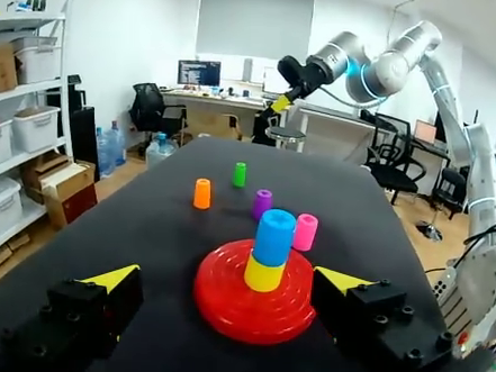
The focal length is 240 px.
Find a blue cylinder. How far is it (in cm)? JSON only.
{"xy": [277, 227], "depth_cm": 24.6}
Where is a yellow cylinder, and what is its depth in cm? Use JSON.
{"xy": [261, 278], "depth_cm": 27.3}
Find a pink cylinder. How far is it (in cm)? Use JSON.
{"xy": [306, 225], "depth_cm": 37.6}
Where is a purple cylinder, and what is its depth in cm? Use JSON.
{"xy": [264, 197], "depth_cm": 46.3}
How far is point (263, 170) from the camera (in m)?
0.716
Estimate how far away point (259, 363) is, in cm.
20.9
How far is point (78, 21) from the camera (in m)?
1.482
